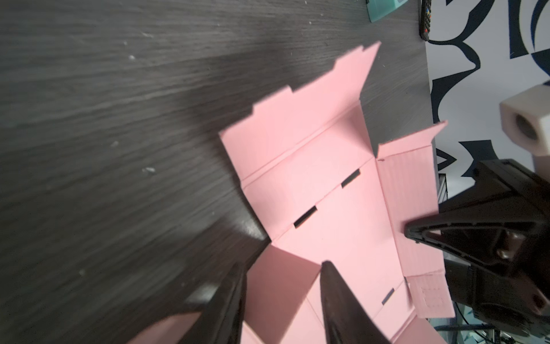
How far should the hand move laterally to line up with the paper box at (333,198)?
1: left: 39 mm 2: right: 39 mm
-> 2
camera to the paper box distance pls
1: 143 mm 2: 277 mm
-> 1
